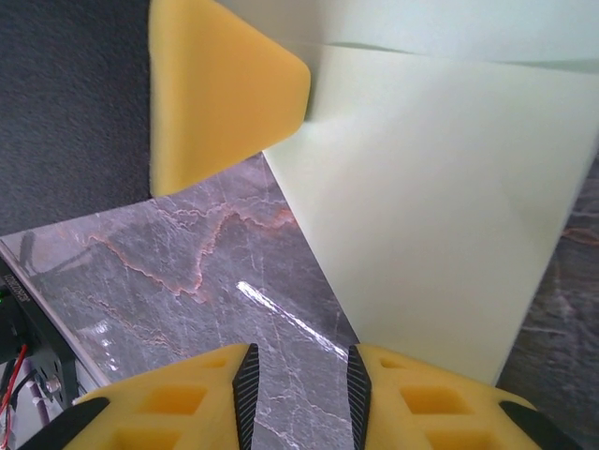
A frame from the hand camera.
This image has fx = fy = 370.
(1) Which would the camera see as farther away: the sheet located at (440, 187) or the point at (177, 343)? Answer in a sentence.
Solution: For the sheet located at (440, 187) versus the point at (177, 343), the deeper object is the point at (177, 343).
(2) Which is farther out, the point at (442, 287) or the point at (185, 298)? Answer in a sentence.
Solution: Comparing the point at (442, 287) with the point at (185, 298), the object at greater depth is the point at (185, 298).
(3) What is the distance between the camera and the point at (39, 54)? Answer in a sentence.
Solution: The point at (39, 54) is at a depth of 4.9 centimetres.
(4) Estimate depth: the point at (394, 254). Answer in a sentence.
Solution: The depth at the point at (394, 254) is 8.2 centimetres.
